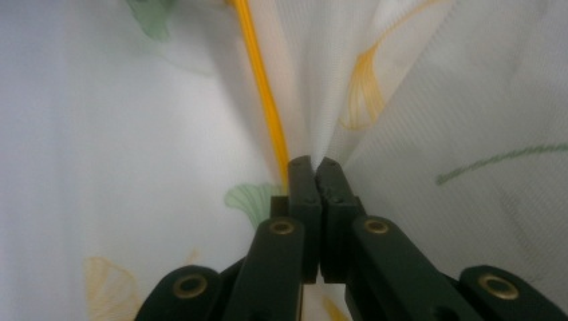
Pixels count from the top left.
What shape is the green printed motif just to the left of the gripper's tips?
It is shaped like a fan.

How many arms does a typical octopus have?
A typical octopus has eight arms.

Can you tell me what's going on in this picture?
A dark two-jawed gripper is up against pale fabric printed with yellow and green motifs, with a narrow yellow strip running down to its tips.

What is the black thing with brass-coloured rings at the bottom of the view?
A robot gripper

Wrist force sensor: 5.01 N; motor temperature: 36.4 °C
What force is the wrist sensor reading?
5.01 N

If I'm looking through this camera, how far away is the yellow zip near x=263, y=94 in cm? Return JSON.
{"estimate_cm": 14.1}

